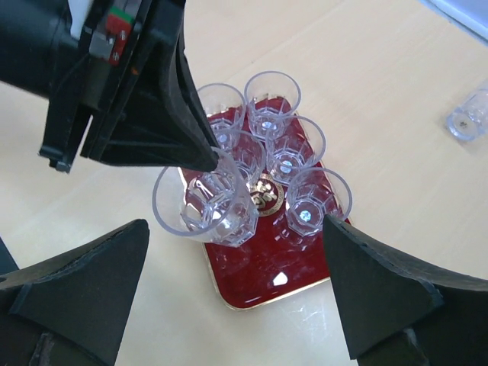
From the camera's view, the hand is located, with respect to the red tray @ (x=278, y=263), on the left.
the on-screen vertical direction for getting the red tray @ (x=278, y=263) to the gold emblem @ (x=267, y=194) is up
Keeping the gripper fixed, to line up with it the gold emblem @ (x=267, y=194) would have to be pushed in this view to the left.
